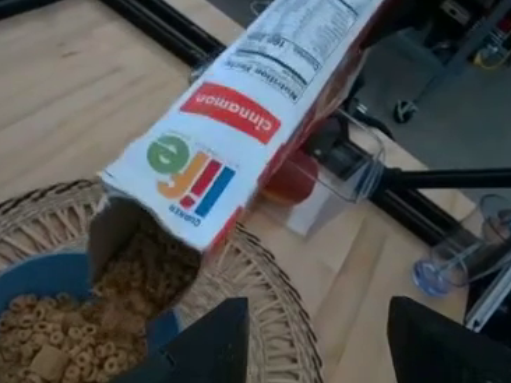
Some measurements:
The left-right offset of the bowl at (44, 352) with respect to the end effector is 19 centimetres to the left.
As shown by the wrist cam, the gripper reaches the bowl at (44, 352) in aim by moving down.
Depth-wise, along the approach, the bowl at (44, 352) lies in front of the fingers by 20 centimetres.
